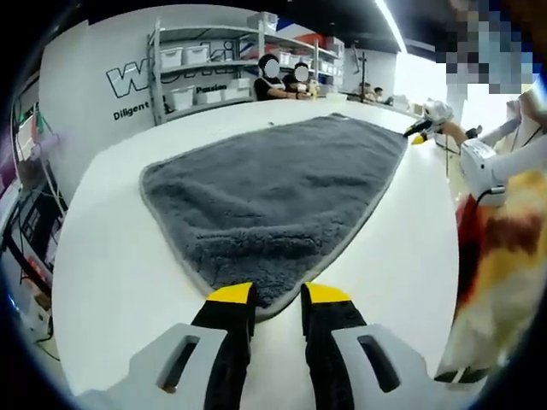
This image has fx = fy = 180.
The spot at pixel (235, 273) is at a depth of 12.9 centimetres.
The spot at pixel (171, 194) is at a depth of 20.7 centimetres.
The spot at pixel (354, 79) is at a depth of 433.8 centimetres.
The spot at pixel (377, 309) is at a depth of 10.5 centimetres.
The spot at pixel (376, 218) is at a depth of 18.5 centimetres.
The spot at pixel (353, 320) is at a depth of 6.8 centimetres.
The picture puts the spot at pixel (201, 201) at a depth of 19.5 centimetres.
